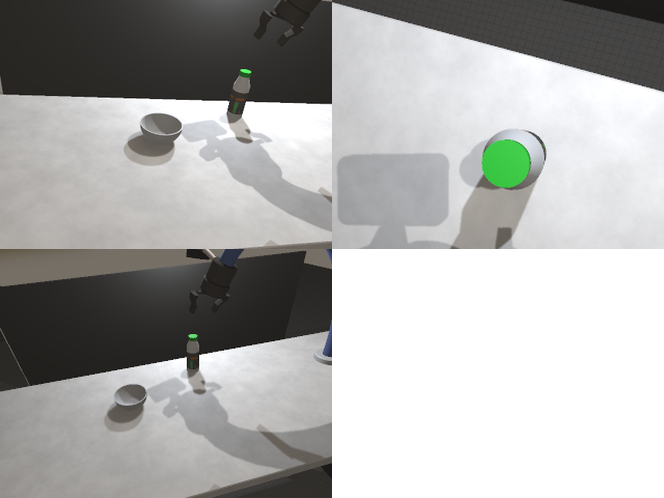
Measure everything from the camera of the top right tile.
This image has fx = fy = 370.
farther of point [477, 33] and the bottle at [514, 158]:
point [477, 33]
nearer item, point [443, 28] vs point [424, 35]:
point [424, 35]
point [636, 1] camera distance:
945 mm
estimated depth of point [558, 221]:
359 mm
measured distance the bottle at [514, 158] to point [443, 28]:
960 mm
